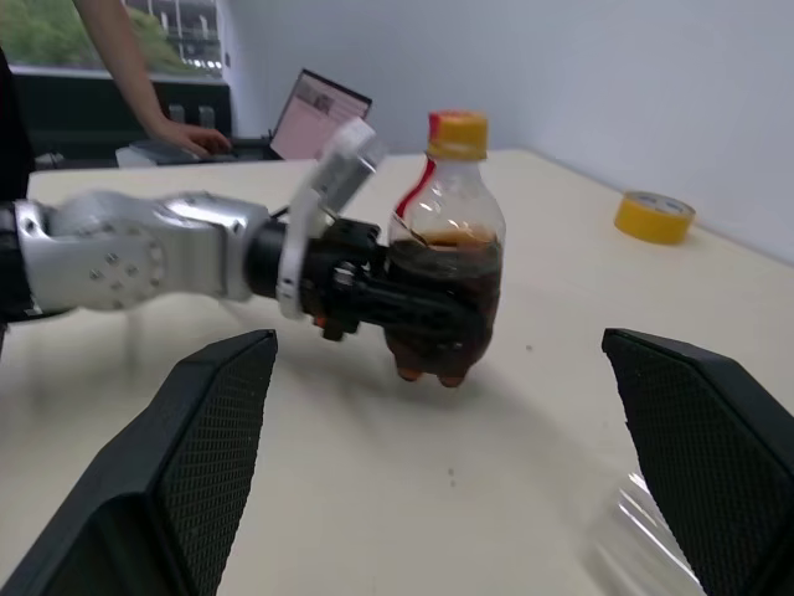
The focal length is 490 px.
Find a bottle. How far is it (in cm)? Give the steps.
Position in the image: (448, 222)
Opposite edges: (390, 243), (501, 253)
Apparent span = sqrt((501 - 390)**2 + (253 - 243)**2) = 111 px
Real span ~ 6.0 cm
Depth = focal length * real span / apparent span = 490 * 6.0 / 111 = 26.5 cm
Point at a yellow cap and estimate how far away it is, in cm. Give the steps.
Position in the image: (459, 133)
Opposite edges: (430, 134), (487, 136)
Apparent span = sqrt((487 - 430)**2 + (136 - 134)**2) = 57 px
Real span ~ 2.9 cm
Depth = focal length * real span / apparent span = 490 * 2.9 / 57 = 24.9 cm
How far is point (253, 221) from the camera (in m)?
0.27
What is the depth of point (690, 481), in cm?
7.3
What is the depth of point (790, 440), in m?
0.06
